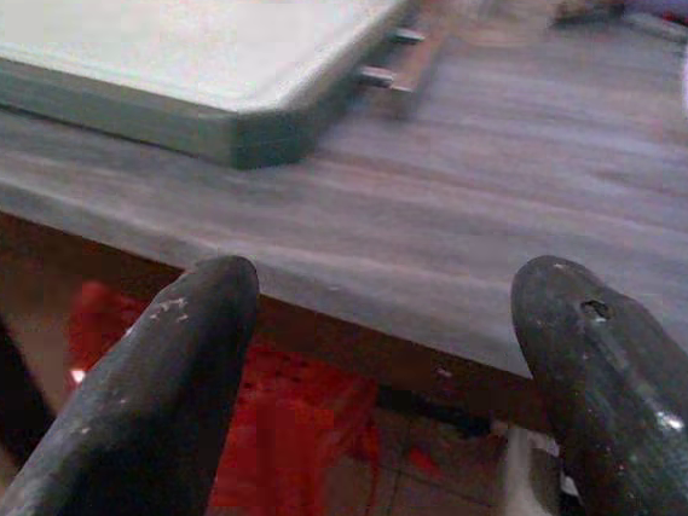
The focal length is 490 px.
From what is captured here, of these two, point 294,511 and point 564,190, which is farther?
point 294,511

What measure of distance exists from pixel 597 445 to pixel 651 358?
0.01 m

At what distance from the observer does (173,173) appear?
187mm

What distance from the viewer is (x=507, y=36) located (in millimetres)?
365

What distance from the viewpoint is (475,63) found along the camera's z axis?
329 mm

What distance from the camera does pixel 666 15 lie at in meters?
0.47

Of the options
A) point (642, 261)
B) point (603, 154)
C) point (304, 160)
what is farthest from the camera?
point (603, 154)

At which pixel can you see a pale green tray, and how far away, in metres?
[173,36], 0.249 metres

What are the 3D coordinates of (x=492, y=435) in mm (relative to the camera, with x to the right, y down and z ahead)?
(266, 320, 877)

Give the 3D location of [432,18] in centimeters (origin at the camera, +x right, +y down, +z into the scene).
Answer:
(7.1, -19.4, 39.4)

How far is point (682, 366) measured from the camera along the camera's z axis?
6.2 centimetres

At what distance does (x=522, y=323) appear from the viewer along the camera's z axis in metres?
0.10

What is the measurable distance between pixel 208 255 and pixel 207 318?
92mm

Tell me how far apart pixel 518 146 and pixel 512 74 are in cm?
11.0

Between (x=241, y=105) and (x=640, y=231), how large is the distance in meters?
0.16

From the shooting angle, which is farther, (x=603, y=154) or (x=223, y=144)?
(x=603, y=154)

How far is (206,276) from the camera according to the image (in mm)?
87

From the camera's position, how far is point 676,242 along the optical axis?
186 mm
